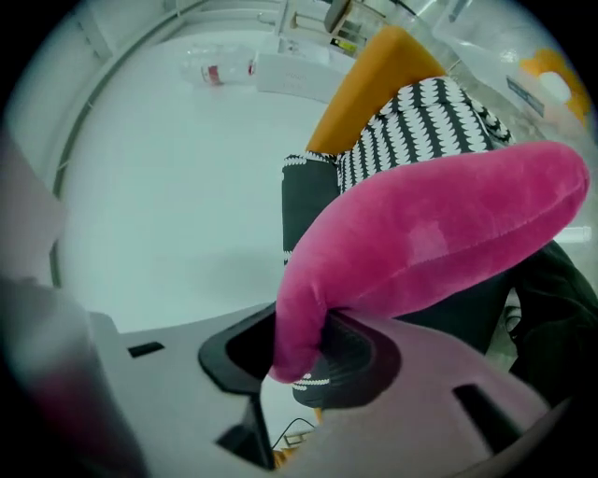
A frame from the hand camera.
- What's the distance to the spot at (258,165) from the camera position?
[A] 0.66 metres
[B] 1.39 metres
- A
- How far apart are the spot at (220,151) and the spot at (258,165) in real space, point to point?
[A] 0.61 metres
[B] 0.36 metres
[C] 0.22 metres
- C
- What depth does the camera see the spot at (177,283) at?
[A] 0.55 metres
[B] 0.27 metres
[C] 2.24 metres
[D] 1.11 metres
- A
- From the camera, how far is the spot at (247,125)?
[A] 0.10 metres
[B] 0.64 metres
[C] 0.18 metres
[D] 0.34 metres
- B
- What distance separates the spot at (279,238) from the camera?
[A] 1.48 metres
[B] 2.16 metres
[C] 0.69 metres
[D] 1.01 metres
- C
